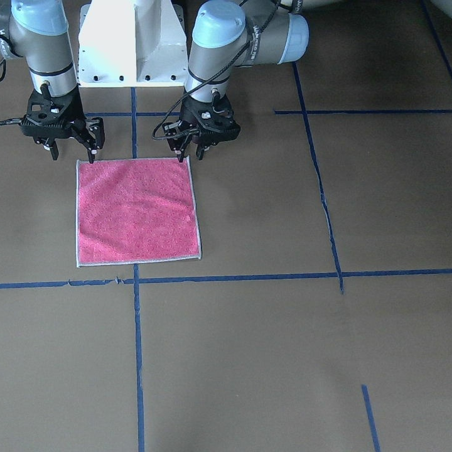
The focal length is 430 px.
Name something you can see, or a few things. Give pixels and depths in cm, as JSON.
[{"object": "pink towel with grey edge", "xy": [130, 210], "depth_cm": 88.8}]
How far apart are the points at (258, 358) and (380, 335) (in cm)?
23.7
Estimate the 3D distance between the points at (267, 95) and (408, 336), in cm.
60.4
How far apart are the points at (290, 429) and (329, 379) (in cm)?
11.4
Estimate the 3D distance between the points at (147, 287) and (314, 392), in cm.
35.1
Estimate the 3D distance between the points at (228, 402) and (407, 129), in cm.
74.9
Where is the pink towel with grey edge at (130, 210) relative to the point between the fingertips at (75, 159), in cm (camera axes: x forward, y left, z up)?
-1.4, -11.6, -10.6
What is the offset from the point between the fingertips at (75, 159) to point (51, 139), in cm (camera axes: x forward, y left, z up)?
-6.3, 3.2, 3.0
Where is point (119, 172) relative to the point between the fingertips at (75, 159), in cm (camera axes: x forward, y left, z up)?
2.0, -9.1, -2.3
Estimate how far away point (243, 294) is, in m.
0.84
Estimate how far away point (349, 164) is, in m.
0.96
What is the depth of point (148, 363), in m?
0.78
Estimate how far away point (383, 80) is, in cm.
107.0
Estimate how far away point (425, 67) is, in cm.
109.8
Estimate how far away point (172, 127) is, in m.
0.85
